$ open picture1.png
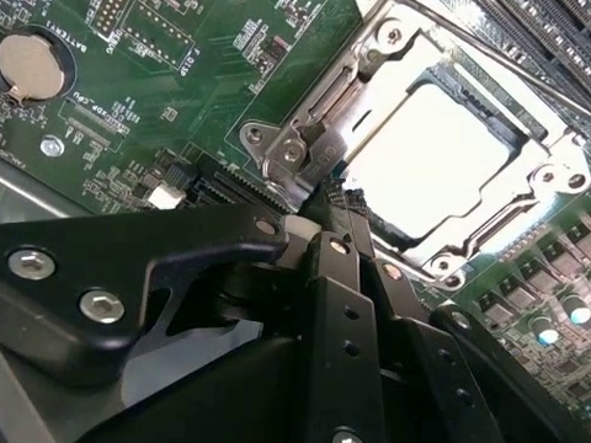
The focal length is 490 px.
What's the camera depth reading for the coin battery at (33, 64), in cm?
15
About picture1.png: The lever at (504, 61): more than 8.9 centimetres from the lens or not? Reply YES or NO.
YES.
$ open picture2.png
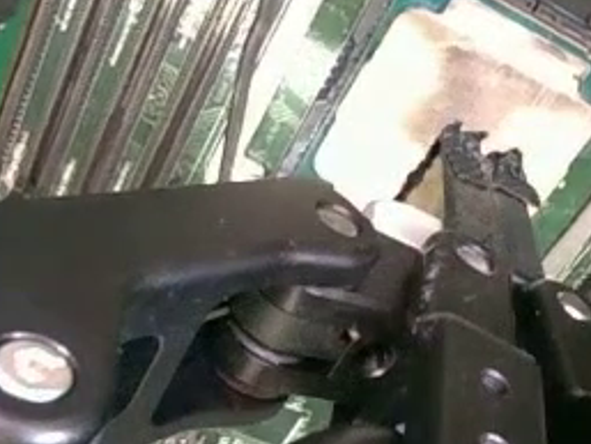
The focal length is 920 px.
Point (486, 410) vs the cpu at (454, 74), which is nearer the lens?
point (486, 410)
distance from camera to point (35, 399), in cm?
7
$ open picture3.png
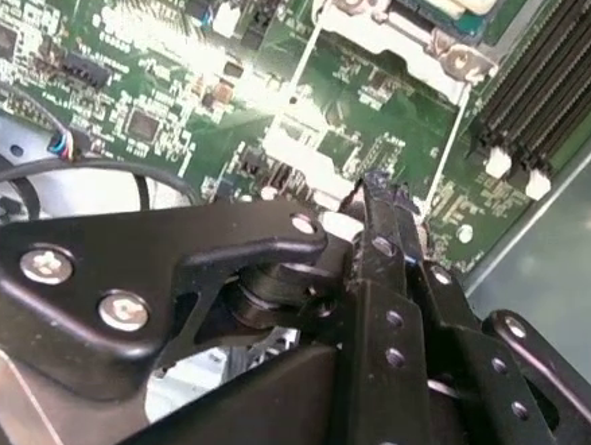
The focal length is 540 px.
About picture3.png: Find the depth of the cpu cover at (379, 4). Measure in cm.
19
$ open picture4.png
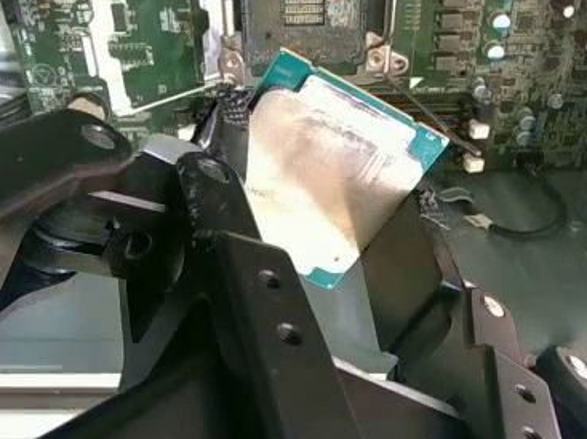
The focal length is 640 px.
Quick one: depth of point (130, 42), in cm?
31
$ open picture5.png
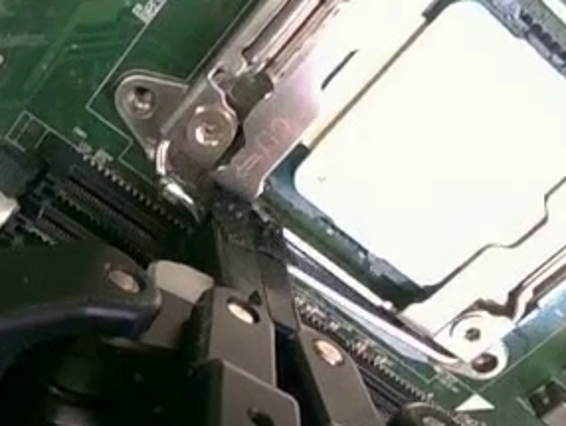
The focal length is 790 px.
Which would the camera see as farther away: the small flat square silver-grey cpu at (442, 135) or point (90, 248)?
small flat square silver-grey cpu at (442, 135)
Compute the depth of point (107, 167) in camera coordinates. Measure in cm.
15
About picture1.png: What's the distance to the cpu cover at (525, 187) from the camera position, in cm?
16
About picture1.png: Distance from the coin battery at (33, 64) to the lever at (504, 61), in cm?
14
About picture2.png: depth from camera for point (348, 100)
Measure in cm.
17
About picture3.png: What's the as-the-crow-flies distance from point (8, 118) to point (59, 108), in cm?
3
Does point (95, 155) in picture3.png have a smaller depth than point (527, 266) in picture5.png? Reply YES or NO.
NO.
